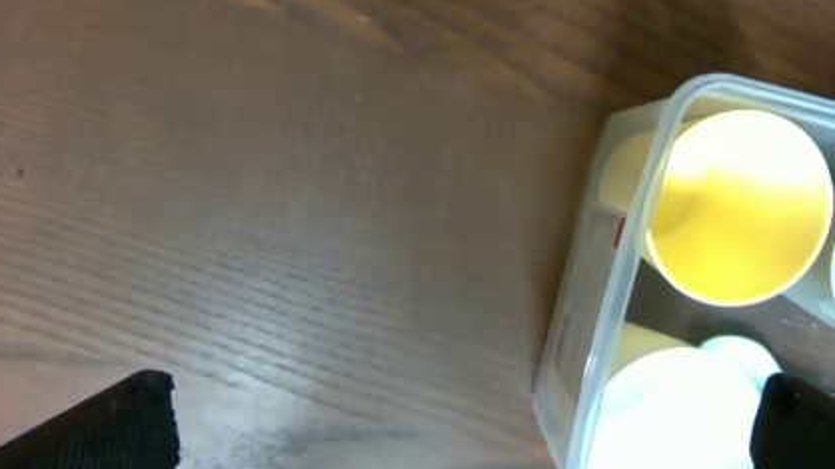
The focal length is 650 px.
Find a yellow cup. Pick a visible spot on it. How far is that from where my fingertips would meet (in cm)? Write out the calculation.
Where the fingertips would meet: at (450, 408), depth ≈ 9.5 cm
Yellow cup: at (738, 234), depth ≈ 28.6 cm
Forward = object depth - fingertip depth = 28.6 - 9.5 = 19.1 cm
Right of the fingertips ≈ 12.5 cm
Down from the fingertips ≈ -0.9 cm
Distance = √(forward² + right² + down²) = √(19.1² + 12.5² + (-0.9)²) = 22.8 cm
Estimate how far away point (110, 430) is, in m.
0.082
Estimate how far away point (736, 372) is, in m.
0.253
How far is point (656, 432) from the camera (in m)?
0.249
